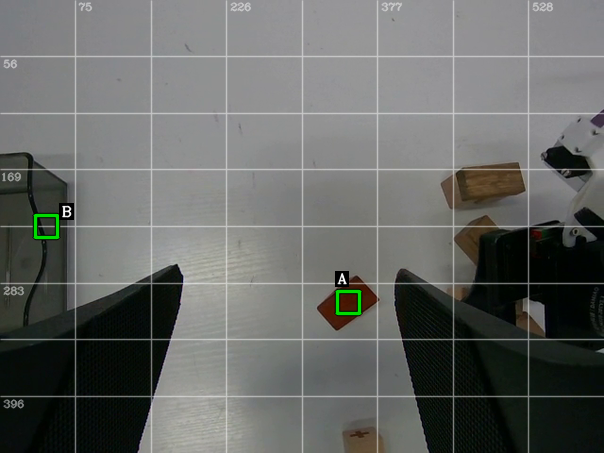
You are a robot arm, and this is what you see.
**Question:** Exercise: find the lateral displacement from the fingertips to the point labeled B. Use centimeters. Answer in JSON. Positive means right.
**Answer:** {"right_cm": -22.9}

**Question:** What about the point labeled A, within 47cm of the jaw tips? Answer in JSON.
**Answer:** {"answer": true}

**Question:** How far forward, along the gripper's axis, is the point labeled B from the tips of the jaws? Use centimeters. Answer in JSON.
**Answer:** {"answer_cm": 13.0}

